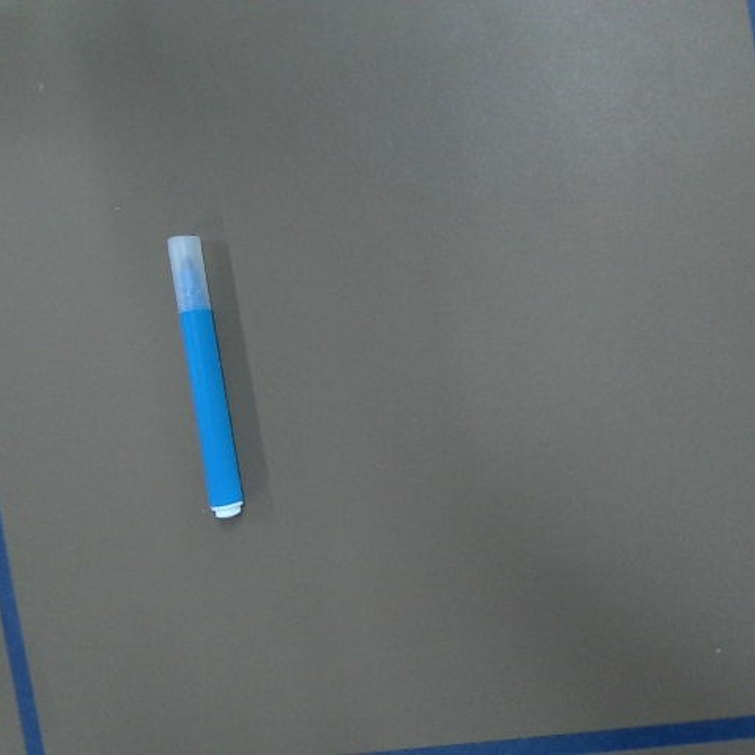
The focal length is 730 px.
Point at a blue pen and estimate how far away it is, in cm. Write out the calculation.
Location: (224, 488)
Edges: (183, 237), (228, 516)
Apparent span = √((228 − 183)² + (516 − 237)²) = 283 px
Physical span ≈ 13.3 cm
Distance = focal length × physical span / apparent span = 730 × 13.3 / 283 = 34.3 cm
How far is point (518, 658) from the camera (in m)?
0.329
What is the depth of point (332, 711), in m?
0.342
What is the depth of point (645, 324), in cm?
31.9
